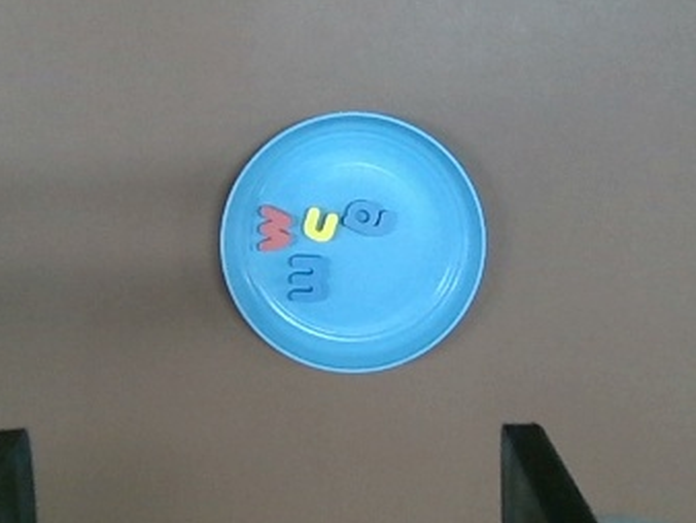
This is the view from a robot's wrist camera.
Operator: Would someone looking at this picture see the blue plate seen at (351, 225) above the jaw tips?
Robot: yes
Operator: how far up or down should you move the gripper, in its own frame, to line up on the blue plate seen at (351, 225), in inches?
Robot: 2.0in down
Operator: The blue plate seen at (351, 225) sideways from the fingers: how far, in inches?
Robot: 1.5in right
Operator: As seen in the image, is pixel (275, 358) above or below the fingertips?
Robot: above
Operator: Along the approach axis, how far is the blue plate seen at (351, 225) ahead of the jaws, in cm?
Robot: 44.4cm
